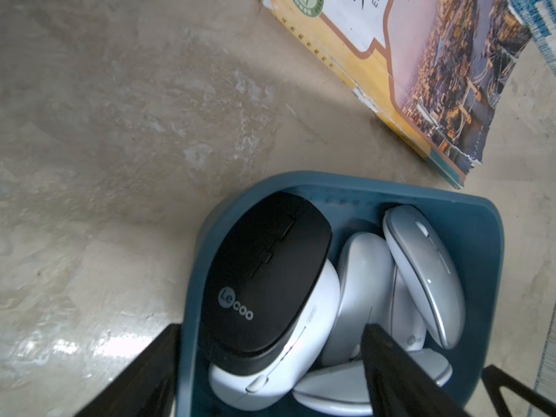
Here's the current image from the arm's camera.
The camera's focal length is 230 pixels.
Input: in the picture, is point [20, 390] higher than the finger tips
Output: No.
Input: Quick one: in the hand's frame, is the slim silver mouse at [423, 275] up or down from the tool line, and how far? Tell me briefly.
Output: It's 2.5 cm down in the gripper's frame.
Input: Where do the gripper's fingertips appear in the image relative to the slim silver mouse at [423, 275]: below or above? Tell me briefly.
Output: The gripper's fingertips appear below the slim silver mouse at [423, 275] in the image.
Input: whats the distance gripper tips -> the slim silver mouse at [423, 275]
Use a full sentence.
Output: The slim silver mouse at [423, 275] sits 11.8 cm from the gripper's fingertips.
